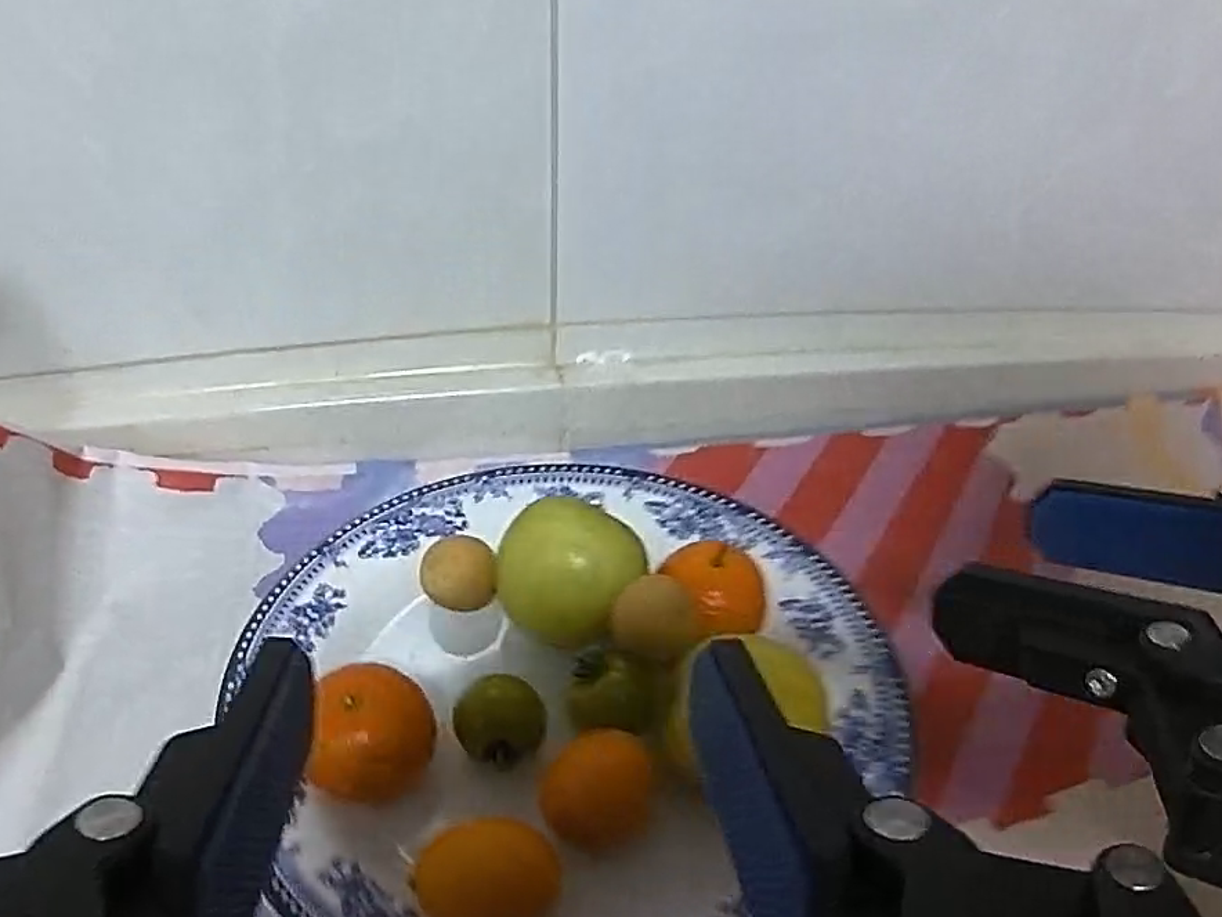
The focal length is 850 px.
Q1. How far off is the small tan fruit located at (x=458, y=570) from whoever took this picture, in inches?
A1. 11.2 in

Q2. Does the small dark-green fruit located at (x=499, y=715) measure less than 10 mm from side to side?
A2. no

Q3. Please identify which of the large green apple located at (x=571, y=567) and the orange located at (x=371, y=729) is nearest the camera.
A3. the orange

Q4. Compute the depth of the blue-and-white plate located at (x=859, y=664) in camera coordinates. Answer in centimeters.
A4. 25.7 cm

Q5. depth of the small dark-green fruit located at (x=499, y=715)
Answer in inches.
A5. 9.4 in

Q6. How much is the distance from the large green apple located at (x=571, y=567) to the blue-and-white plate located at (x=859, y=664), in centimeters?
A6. 10.3 cm

